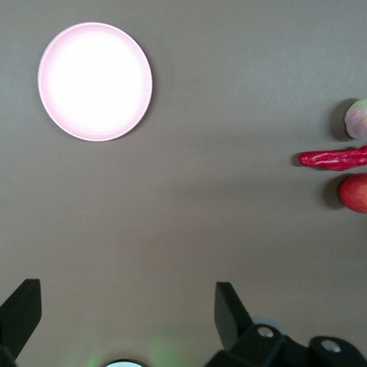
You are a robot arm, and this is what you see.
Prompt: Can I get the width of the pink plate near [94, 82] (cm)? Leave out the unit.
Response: 20.3

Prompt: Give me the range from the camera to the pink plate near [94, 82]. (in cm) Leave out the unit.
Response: 53.6

